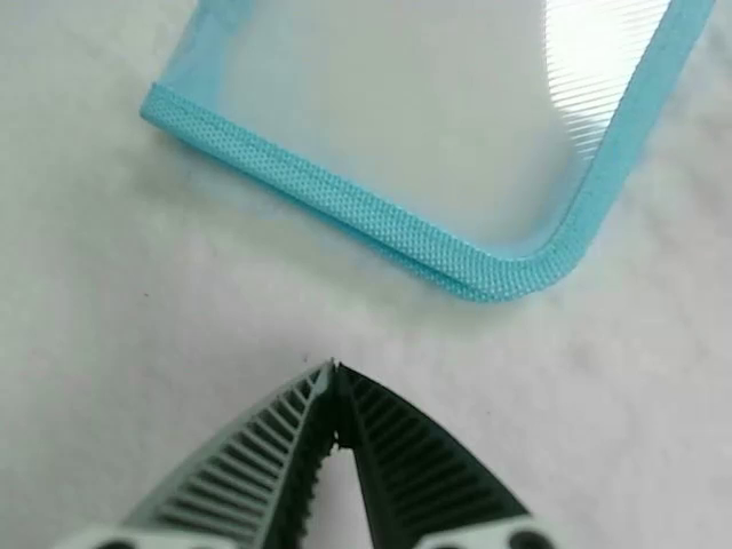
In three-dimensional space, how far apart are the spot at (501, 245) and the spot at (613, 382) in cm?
around 4.6 cm
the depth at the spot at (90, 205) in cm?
around 17.0 cm
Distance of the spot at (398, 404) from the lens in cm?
around 10.9 cm
